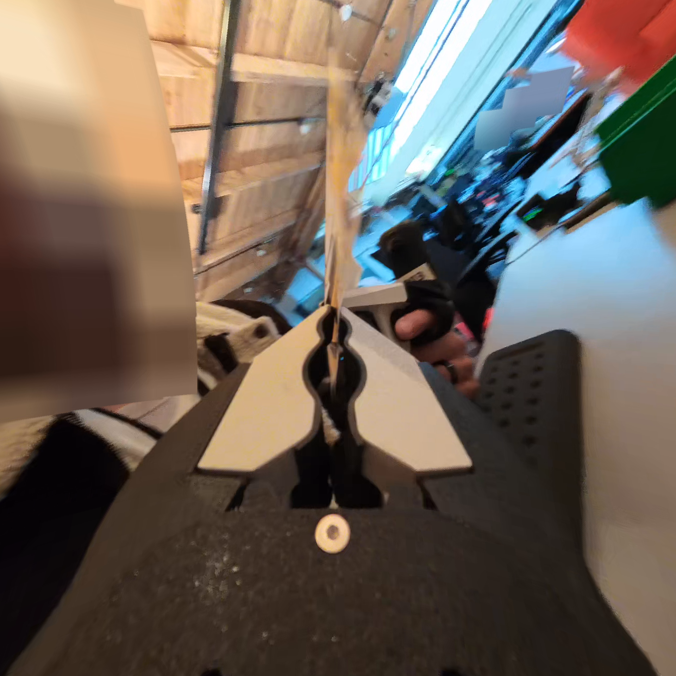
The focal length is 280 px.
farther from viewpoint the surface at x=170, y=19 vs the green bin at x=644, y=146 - the surface at x=170, y=19
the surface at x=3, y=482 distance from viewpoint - 0.18 meters
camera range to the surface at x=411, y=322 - 0.21 meters
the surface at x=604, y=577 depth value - 0.15 meters
